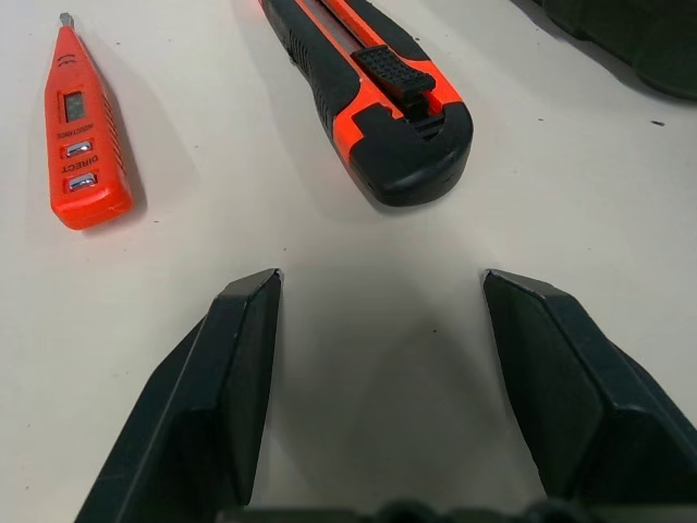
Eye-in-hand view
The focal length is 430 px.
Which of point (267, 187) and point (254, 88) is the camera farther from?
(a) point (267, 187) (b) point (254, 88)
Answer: b
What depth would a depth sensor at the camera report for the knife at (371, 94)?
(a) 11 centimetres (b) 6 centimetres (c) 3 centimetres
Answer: a
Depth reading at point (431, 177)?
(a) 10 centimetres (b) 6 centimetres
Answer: a
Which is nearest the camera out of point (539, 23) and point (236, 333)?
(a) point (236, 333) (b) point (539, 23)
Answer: a
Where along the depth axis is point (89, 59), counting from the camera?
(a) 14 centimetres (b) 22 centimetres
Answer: a
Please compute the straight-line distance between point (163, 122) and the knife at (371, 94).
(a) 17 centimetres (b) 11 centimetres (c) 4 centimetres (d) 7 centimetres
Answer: d
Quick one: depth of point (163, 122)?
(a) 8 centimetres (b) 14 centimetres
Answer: b
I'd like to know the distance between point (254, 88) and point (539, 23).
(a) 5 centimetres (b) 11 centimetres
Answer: b
